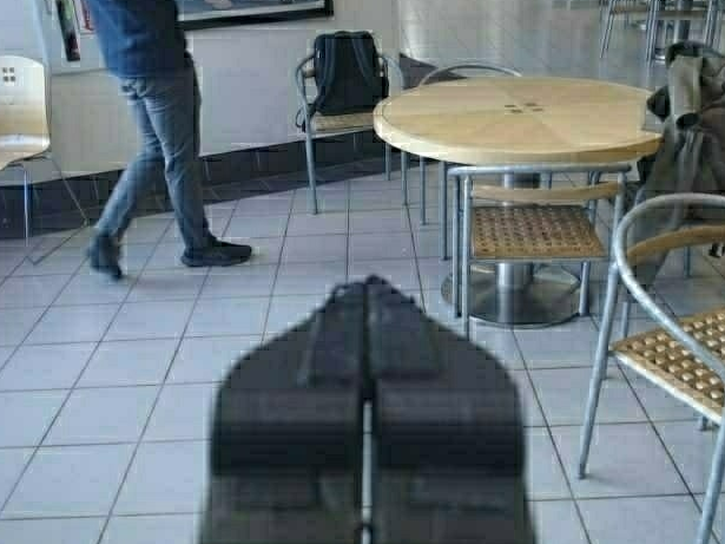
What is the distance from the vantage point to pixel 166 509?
69.01 inches

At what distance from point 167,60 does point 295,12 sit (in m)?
1.123

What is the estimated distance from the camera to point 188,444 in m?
1.949

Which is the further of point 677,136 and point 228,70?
point 228,70

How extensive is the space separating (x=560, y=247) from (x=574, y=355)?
1.189 feet

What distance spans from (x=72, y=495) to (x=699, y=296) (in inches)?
74.72

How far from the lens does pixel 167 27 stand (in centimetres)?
235.5

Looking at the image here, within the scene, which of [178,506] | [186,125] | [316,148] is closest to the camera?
[178,506]

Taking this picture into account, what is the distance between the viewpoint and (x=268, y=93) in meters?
3.457

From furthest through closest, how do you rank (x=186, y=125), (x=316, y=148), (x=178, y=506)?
(x=316, y=148) → (x=186, y=125) → (x=178, y=506)

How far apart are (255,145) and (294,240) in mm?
734

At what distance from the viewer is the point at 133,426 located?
6.663 feet

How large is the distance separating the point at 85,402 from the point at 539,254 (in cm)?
129.5

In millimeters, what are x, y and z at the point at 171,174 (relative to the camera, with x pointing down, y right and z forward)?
(-330, -641, 2598)

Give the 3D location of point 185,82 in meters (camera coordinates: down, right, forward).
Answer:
(-0.607, -0.563, 2.458)

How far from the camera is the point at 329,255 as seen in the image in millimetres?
2845

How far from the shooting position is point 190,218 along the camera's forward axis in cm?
270.2

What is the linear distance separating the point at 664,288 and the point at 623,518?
3.425 ft

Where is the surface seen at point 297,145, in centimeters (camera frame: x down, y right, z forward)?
(-59.1, -30.2, 359.1)

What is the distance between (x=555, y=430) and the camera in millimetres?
1907

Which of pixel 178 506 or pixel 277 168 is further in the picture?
pixel 277 168

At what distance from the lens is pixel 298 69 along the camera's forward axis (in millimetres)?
3175

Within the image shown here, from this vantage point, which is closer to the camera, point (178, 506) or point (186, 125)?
point (178, 506)
